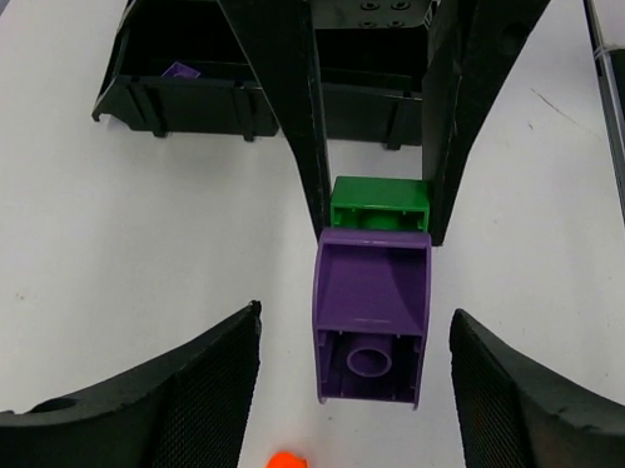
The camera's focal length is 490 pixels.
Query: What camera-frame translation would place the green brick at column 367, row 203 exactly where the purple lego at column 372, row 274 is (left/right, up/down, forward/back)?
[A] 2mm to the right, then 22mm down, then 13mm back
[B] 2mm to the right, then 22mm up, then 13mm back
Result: A
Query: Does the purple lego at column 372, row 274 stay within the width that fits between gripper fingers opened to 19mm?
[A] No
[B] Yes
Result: A
